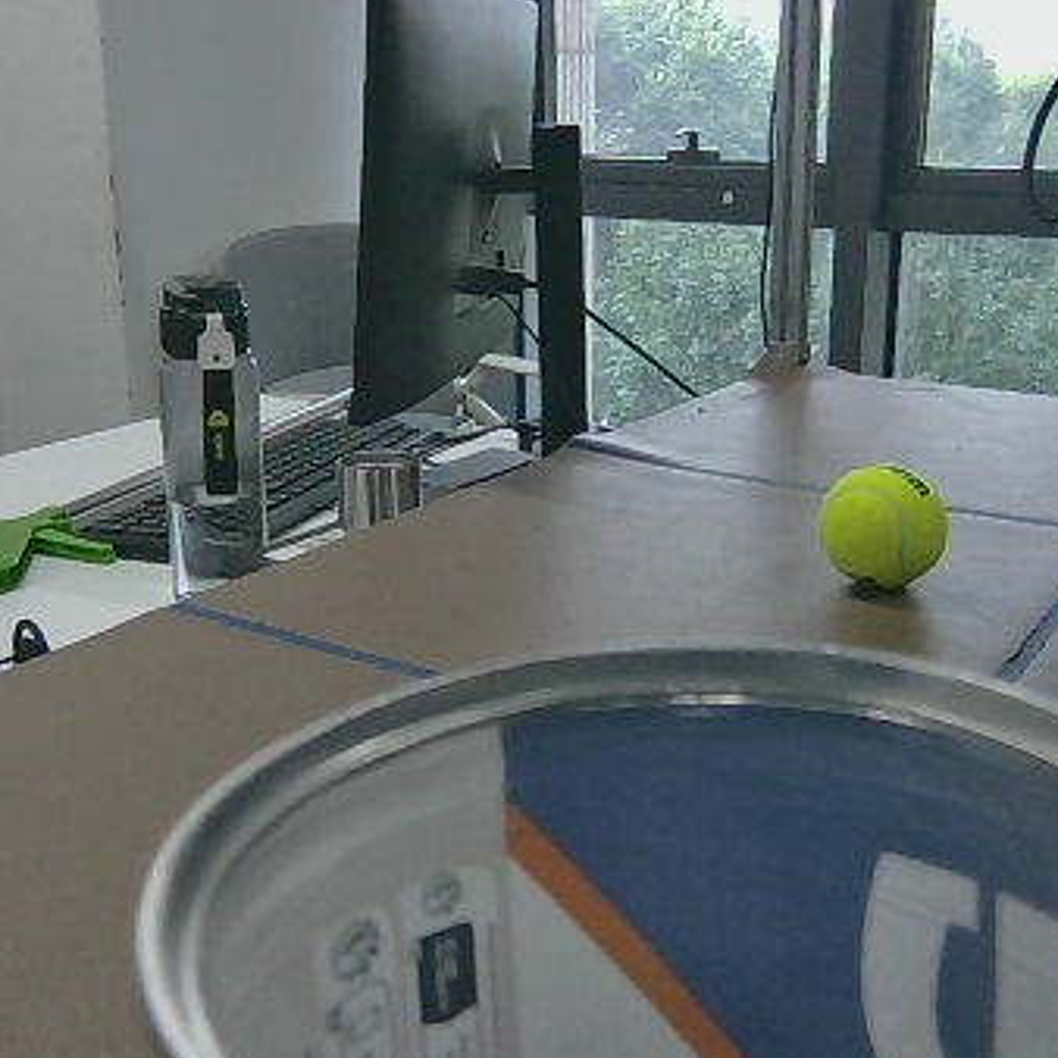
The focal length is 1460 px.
How much is the width of the tennis ball near column 881, row 524?
=> Around 6.6 centimeters across.
Tell me the distance from the viewpoint to the tennis ball near column 881, row 524.
=> Close to 76.1 centimeters.
